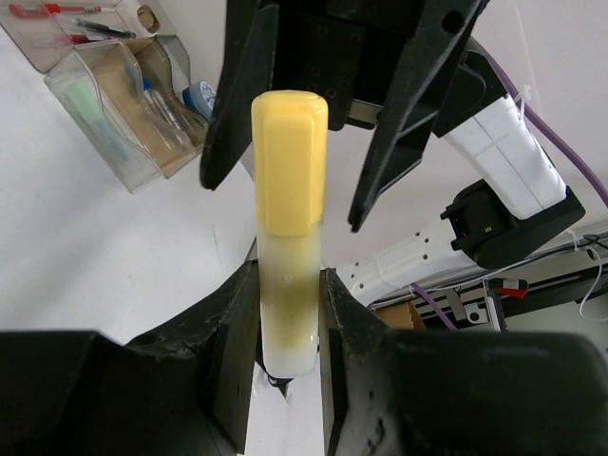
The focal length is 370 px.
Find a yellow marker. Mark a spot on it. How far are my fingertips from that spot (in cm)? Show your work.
Where the fingertips would meet: at (288, 273), depth ~ 14.9 cm
Yellow marker: at (288, 118), depth ~ 10.9 cm
Forward = object depth - fingertip depth = 10.9 - 14.9 = -4.0 cm
Right of the fingertips ~ 0.1 cm
Down from the fingertips ~ -5.0 cm
Distance = sqrt(forward**2 + right**2 + down**2) = sqrt((-4.0)**2 + 0.1**2 + (-5.0)**2) = 6.4 cm
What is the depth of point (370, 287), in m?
0.53
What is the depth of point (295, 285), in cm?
13.9
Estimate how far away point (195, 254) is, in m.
0.53
